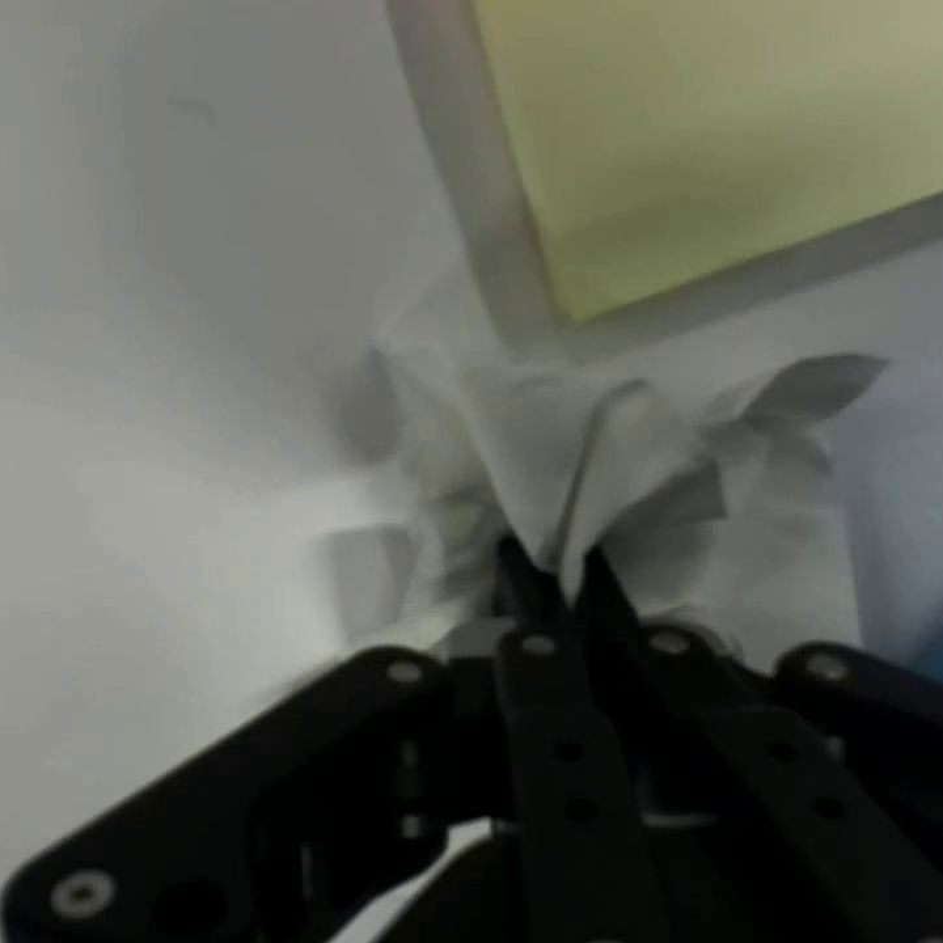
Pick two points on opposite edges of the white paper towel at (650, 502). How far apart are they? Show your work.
Physical span ≈ 7.4 cm
Edge pixels: (415, 489), (839, 513)
Span in the image = √((839 - 415)² + (513 - 489)²) = 425 px
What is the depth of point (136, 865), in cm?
8.9
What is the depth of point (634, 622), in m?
0.14
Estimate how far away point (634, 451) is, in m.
0.15
